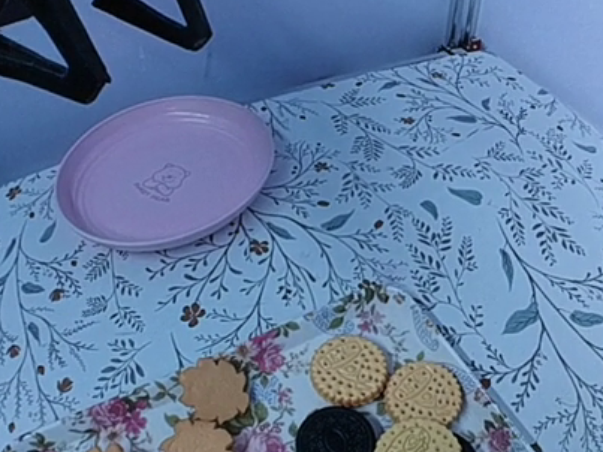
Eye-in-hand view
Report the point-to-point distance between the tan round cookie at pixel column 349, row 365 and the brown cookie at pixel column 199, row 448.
10.3 centimeters

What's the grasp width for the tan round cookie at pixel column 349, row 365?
4.6 centimeters

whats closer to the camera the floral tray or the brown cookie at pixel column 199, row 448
the brown cookie

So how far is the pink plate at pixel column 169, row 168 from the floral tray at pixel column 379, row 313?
23.4 centimeters

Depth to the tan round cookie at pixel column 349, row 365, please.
30.6 centimeters

